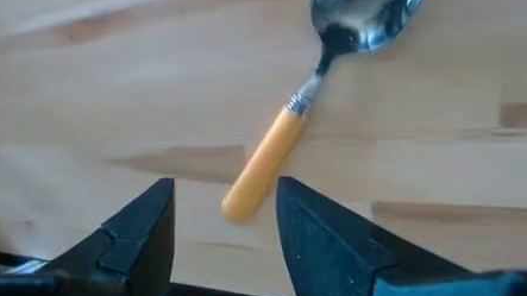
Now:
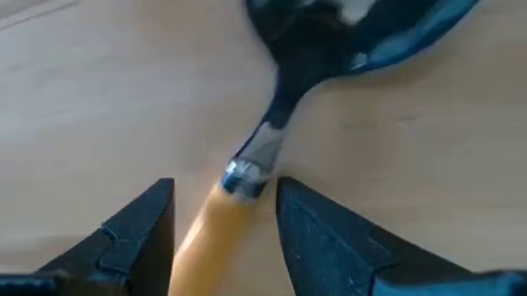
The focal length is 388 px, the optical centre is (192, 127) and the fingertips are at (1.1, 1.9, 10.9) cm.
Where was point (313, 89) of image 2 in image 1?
[338, 58]
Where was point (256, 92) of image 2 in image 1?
[310, 58]
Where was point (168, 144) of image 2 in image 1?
[257, 85]
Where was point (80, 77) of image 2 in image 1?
[217, 47]
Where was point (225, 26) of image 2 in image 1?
[300, 25]
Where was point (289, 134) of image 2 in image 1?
[325, 82]
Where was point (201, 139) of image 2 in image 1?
[277, 83]
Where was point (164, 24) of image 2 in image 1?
[271, 22]
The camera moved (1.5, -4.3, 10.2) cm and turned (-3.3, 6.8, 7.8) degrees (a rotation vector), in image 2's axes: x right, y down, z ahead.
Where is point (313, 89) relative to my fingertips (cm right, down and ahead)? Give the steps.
Match in image 1: (338, 58)
Lens distortion: small
Without the rotation = (338, 58) rotated by (3.3, -6.8, -7.8) degrees = (277, 22)
Shift in y = 22 - 89 = -67 px
Pixels from centre = 22 - 127 = -105 px
Depth = (focal length × move down - pixels from centre × move ahead) / shift = (388 × (-4.3) - (-105) × 10.2) / (-67) = (-1668.4 - (-1071)) / (-67) = -597.4 / (-67) = 8.9 cm
Right of the camera = (x - centre x) × depth / focal length = (313 - 192) × 8.9 / 388 = 2.8 cm
Down from the camera = (y - centre y) × depth / focal length = (89 - 127) × 8.9 / 388 = -0.9 cm
From the fingertips = (right, down, depth) - fingertips = (2.8, -0.9, 8.9) - (1.1, 1.9, 10.9) = (1.7, -2.8, -2.0) cm
If I closed now, would that point be between the fingertips? no
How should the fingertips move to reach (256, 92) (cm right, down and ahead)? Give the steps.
Match in image 1: (310, 58)
Lens distortion: small
Without the rotation = (310, 58) rotated by (3.3, -6.8, -7.8) degrees = (251, 25)
Shift in y = 25 - 92 = -67 px
Pixels from centre = 25 - 127 = -102 px
Depth = (focal length × move down - pixels from centre × move ahead) / shift = (388 × (-4.3) - (-102) × 10.2) / (-67) = (-1668.4 - (-1040.4)) / (-67) = -628 / (-67) = 9.4 cm
Right of the camera = (x - centre x) × depth / focal length = (256 - 192) × 9.4 / 388 = 1.6 cm
Down from the camera = (y - centre y) × depth / focal length = (92 - 127) × 9.4 / 388 = -0.8 cm
From the fingertips = (right, down, depth) - fingertips = (1.6, -0.8, 9.4) - (1.1, 1.9, 10.9) = (0.5, -2.7, -1.5) cm
If I closed now, would that point be between the fingertips? no
